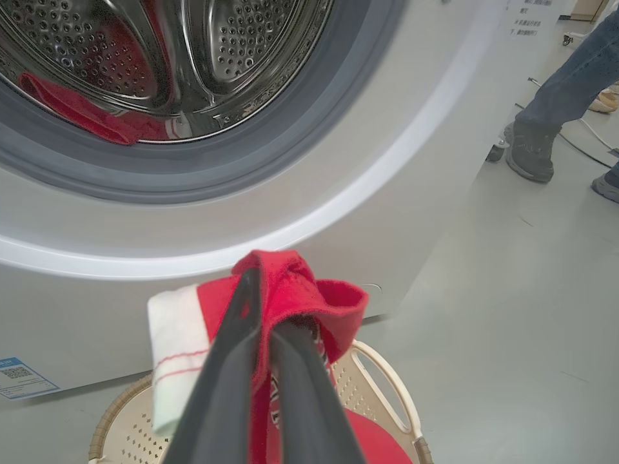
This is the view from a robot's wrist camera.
How far from the camera would you say point (331, 167) is?
A: 23 inches B: 47 inches C: 11 inches
C
How far is point (186, 261) away from point (348, 96)?
A: 8 inches B: 4 inches
A
Measured from the camera, is point (348, 96) farther than point (315, 183)?
A: No B: Yes
A
I need to know which is nearer the camera, point (80, 163) or point (186, 261).
A: point (80, 163) B: point (186, 261)
A
What's the distance from my viewpoint to point (370, 162)?
A: 3 inches B: 6 inches C: 11 inches
C
